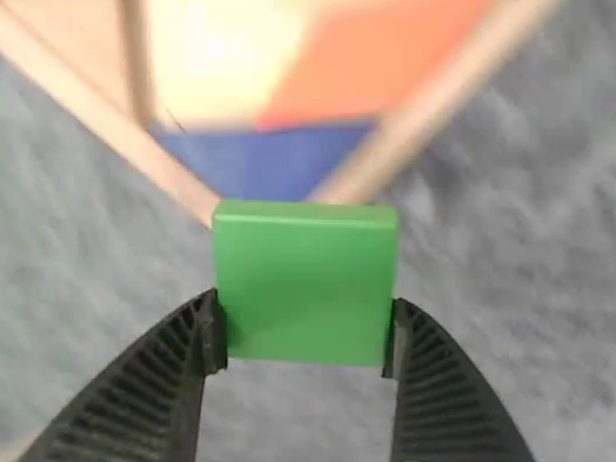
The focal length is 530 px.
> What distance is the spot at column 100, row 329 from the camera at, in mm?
184 mm
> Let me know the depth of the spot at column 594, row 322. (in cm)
20 cm
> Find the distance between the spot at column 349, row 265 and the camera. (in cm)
12 cm
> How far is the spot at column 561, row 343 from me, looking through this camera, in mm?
199 mm
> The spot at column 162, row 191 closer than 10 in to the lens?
yes
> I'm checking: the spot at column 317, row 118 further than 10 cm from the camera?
yes
